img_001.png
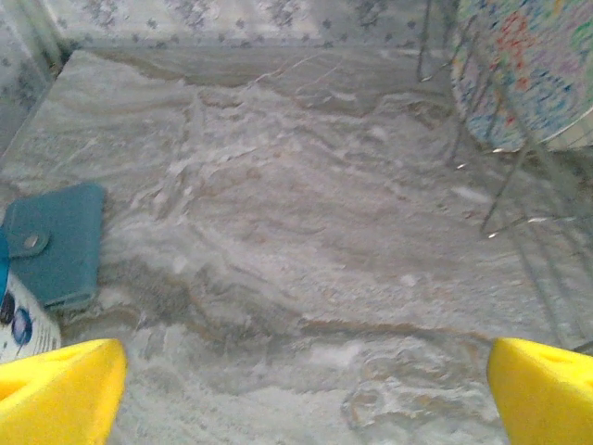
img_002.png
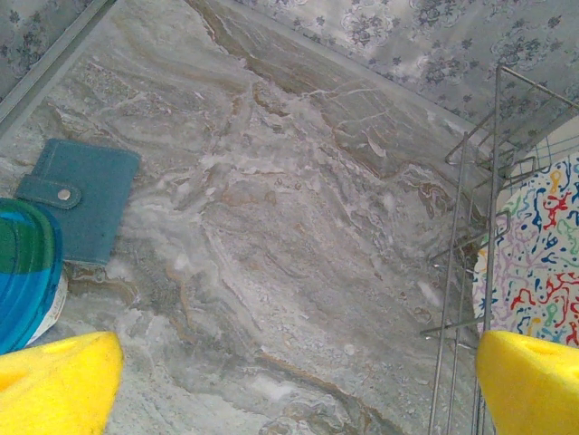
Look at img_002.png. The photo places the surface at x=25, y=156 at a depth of 12.2 inches.
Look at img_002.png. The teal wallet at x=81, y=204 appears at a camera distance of 11.5 inches.
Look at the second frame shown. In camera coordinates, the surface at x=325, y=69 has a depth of 17.9 inches.
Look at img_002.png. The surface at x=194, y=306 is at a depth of 12.2 inches.
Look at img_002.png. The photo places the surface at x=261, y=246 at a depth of 13.6 inches.
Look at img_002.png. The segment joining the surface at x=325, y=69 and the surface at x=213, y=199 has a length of 9.3 inches.
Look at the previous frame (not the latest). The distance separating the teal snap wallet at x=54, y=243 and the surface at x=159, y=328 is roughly 4.2 inches.
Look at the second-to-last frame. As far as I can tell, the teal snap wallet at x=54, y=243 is 10.7 inches from the camera.
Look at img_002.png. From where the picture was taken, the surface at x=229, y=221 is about 13.6 inches away.
